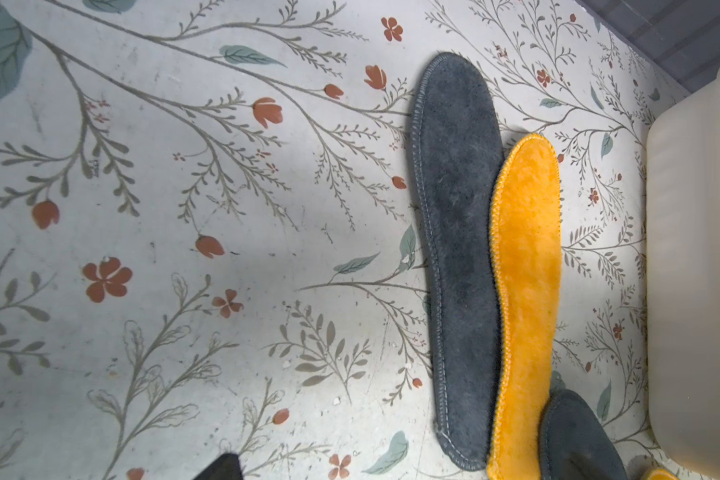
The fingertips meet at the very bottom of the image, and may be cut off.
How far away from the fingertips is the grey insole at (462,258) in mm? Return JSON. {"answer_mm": 134}
